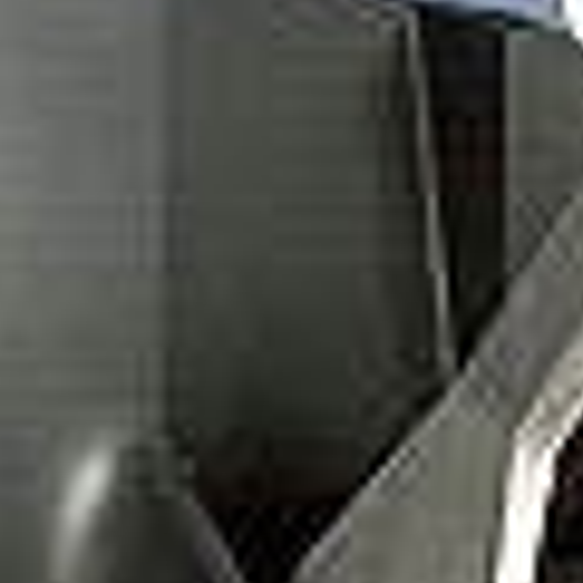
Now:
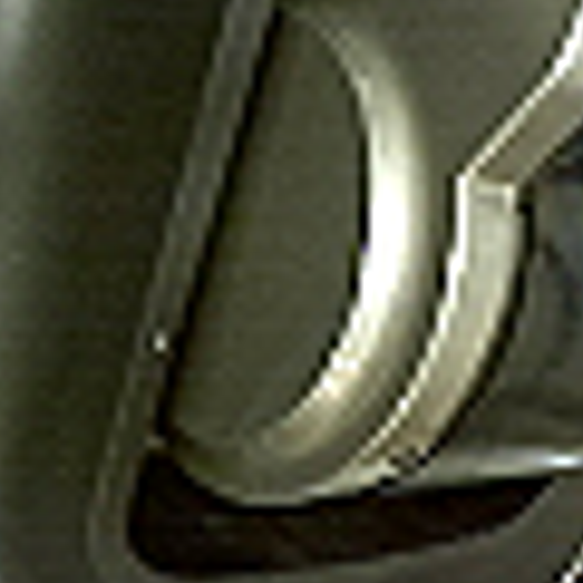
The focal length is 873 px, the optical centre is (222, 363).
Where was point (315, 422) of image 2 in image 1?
out of view
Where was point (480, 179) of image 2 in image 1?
out of view
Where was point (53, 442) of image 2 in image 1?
out of view
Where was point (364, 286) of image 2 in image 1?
out of view
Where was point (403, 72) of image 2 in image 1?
out of view
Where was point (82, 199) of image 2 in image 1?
out of view
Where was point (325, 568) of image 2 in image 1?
out of view
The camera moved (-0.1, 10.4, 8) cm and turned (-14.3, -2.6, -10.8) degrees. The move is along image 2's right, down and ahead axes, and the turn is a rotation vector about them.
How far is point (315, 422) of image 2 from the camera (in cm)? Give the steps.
Match in image 1: out of view, so can't triangulate
Depth ≈ 17.5 cm
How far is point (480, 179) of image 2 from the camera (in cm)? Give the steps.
Match in image 1: out of view, so can't triangulate
Depth ≈ 15.4 cm
